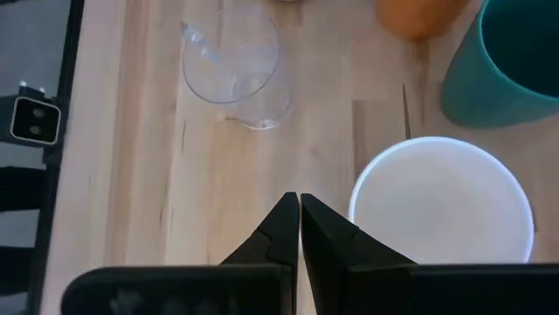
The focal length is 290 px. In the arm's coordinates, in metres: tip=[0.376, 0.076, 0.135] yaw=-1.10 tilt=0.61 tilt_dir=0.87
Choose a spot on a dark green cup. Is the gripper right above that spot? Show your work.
Dark green cup: pixel (501, 81)
Spot straight below the gripper: (335, 210)
Gap right in the image ≈ 0.093 m
Gap up in the image ≈ 0.063 m
Image right, in the arm's axes = (cos(yaw), sin(yaw)) = (cos(-1.10), sin(-1.10)) = (0.454, -0.891)
Image up, in the arm's axes = (-sin(yaw), cos(yaw)) = (0.891, 0.454)
Move = gap right × image right + gap up × image up = 0.093 × (0.454, -0.891) + 0.063 × (0.891, 0.454) = (0.098, -0.054) m
Goal = tip + move = (0.376, 0.076) + (0.098, -0.054) = (0.474, 0.022) m
Length of the move = √(0.098² + (-0.054)²) = 0.112 m
Lined up (within 0.02 m)? 0.112 ≥ 0.02, so no
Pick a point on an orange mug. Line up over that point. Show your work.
Orange mug: pixel (416, 18)
Spot straight below the gripper: (335, 210)
Gap right in the image ≈ 0.071 m
Gap up in the image ≈ 0.147 m
Image right, in the arm's axes = (cos(yaw), sin(yaw)) = (cos(-1.10), sin(-1.10)) = (0.454, -0.891)
Image up, in the arm's axes = (-sin(yaw), cos(yaw)) = (0.891, 0.454)
Move = gap right × image right + gap up × image up = 0.071 × (0.454, -0.891) + 0.147 × (0.891, 0.454) = (0.163, 0.003) m
Goal = tip + move = (0.376, 0.076) + (0.163, 0.003) = (0.539, 0.079) m
Length of the move = √(0.163² + 0.003²) = 0.163 m
Lined up before the move (within 0.02 m)? 0.163 ≥ 0.02, so no
